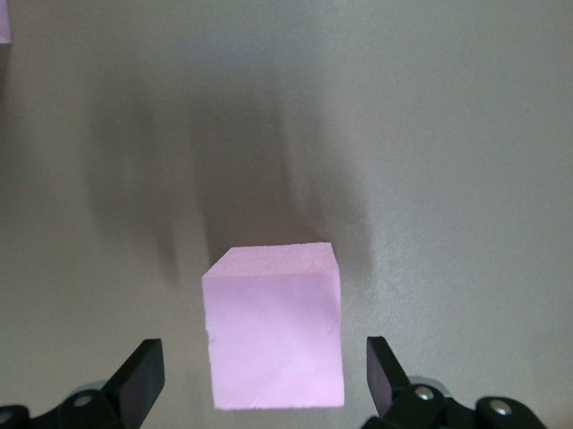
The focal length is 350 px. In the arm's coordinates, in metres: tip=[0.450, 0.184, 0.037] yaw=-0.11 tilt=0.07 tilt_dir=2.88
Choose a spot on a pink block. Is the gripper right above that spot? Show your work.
Pink block: at (271, 297)
Going straight down, the gripper lands at: (265, 341)
Offset right in the image ~ 0.005 m
Offset up in the image ~ 0.028 m
Image right, in the arm's axes = (cos(yaw), sin(yaw)) = (cos(-0.11), sin(-0.11)) = (0.994, -0.110)
Image up, in the arm's axes = (-sin(yaw), cos(yaw)) = (0.110, 0.994)
Move = offset right * image right + offset up * image up = 0.005 * (0.994, -0.110) + 0.028 * (0.110, 0.994) = (0.008, 0.027) m
Target = tip + move = (0.450, 0.184) + (0.008, 0.027) = (0.458, 0.211) m
Length of the move = sqrt(0.008**2 + 0.027**2) = 0.028 m
Lined up (within 0.02 m)? 0.028 >= 0.02, so no
